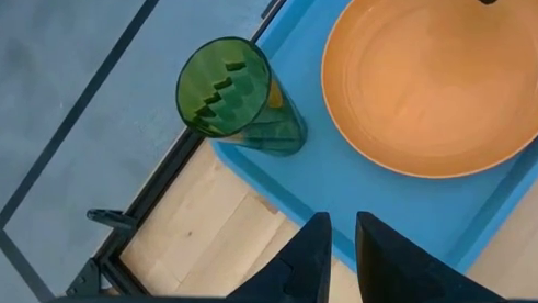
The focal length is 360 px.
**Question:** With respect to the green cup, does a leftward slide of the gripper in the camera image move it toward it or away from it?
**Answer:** Toward it.

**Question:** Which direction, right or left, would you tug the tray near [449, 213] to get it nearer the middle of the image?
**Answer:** Left.

